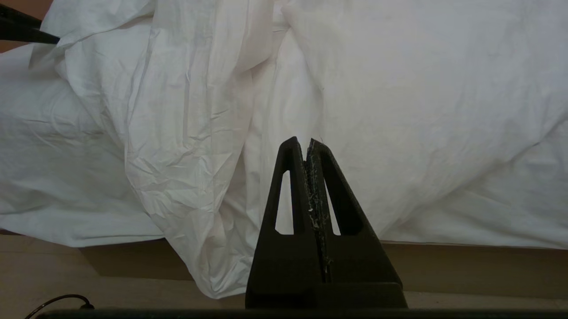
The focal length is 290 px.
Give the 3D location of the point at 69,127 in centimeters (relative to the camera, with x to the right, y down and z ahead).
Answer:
(-34.8, -5.4, 45.8)

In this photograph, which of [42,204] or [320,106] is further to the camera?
[42,204]

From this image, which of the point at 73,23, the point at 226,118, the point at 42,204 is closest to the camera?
the point at 226,118

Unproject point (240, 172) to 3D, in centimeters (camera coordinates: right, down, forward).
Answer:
(-6.4, 1.6, 41.4)

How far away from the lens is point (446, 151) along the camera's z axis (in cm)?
34.3

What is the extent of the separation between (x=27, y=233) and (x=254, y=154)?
20.00 inches

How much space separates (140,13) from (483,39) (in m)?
0.476

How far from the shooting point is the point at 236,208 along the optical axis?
430 mm

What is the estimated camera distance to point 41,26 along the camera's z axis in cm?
44.2

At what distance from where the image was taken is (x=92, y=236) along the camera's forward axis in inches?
21.43

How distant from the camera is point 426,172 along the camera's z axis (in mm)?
347

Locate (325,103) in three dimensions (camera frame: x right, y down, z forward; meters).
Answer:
(0.050, -0.070, 0.348)

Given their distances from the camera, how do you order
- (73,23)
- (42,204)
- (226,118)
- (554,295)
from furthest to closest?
(554,295) → (42,204) → (73,23) → (226,118)

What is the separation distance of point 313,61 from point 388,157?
0.167 meters

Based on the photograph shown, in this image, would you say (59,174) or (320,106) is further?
(59,174)

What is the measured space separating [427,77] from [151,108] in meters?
0.333

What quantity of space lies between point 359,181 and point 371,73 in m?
0.134

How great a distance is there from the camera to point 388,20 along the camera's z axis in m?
0.390

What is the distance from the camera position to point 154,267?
74.3 cm

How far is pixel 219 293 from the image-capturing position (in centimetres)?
46.8

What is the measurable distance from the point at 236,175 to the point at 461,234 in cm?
37.7

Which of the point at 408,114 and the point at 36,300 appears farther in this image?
the point at 36,300

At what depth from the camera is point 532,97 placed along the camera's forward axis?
344 millimetres
